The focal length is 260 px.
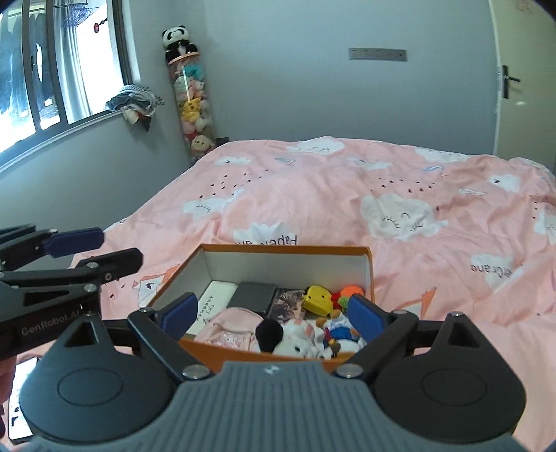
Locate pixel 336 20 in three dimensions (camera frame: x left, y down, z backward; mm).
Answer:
(-454, -1579, -1395)

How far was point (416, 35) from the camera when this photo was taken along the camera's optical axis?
1.246 meters

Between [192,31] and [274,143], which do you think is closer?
[274,143]

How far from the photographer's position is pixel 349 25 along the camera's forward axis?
54.64 inches

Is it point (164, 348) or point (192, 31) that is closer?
point (164, 348)

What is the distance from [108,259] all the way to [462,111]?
2173mm

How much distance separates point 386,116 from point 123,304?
195.4 centimetres

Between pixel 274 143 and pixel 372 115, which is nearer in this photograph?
pixel 274 143

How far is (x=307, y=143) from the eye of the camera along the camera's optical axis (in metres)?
1.150

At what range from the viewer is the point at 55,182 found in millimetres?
1065

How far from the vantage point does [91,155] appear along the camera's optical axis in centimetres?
128.6

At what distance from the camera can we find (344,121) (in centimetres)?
180.6

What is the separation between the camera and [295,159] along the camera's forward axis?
1.001m

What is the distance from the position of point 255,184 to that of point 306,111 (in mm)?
1459

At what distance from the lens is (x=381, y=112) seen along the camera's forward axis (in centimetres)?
166.8

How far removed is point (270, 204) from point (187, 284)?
27.7 cm

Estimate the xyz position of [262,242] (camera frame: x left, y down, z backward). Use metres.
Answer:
(0.026, 0.016, -0.572)

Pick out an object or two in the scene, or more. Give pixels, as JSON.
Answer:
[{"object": "orange box", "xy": [370, 275]}]
